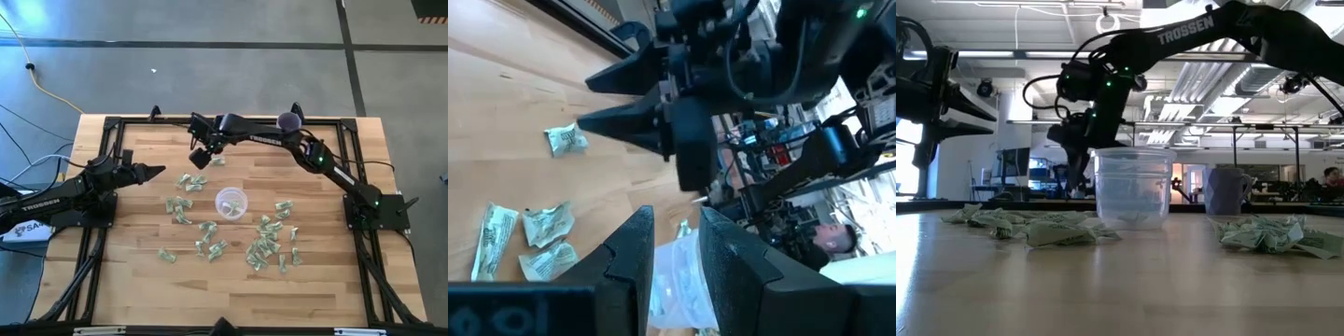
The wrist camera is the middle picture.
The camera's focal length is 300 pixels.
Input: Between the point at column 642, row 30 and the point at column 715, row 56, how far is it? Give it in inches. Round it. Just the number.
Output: 18
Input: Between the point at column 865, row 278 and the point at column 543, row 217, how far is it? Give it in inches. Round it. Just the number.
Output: 159
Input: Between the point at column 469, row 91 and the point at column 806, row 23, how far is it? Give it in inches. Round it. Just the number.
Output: 10
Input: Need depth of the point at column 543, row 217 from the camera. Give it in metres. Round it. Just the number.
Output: 0.24
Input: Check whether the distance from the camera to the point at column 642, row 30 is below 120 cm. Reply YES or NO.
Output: YES
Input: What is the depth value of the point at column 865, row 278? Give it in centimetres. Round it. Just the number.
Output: 340
